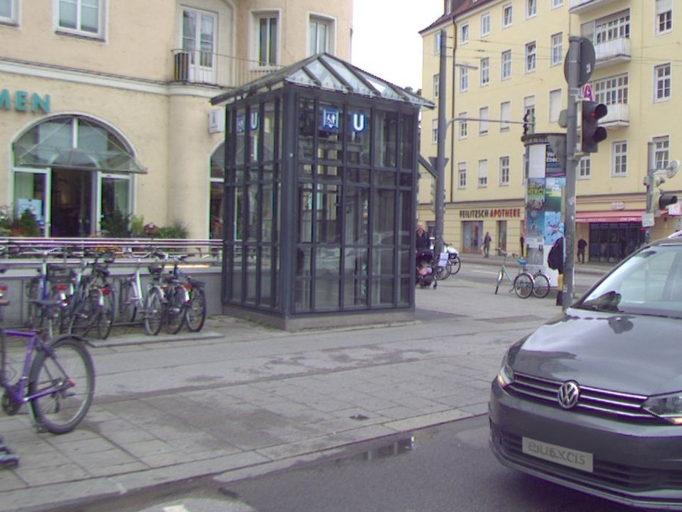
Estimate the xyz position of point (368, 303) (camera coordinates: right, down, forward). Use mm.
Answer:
(448, 718, 11566)

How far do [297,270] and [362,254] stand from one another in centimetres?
240

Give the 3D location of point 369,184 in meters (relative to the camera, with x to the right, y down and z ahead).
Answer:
(0.47, -1.09, 11.58)

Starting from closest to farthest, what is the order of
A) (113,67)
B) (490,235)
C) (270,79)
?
(270,79) → (113,67) → (490,235)

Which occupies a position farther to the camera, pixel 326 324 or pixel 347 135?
pixel 347 135

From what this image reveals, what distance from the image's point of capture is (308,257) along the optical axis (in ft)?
37.0

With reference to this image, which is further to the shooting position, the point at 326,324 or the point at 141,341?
the point at 326,324

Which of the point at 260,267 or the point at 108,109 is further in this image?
the point at 108,109

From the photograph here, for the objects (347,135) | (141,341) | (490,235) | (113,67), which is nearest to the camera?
(141,341)

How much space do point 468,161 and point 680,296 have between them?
162 ft

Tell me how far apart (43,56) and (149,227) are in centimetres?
466

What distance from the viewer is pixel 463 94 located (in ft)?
178

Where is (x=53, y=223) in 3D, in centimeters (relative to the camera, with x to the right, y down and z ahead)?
(-779, -87, 2132)

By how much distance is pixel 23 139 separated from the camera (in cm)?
1907

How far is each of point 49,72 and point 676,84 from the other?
29.8 meters

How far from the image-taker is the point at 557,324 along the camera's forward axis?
459 cm

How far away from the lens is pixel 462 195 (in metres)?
54.6

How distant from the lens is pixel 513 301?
15.8 metres

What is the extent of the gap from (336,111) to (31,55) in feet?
35.6

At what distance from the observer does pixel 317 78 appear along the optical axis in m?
10.8

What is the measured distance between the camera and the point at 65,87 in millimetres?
19175

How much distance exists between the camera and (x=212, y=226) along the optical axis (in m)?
21.5

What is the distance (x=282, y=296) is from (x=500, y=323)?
3.57 meters
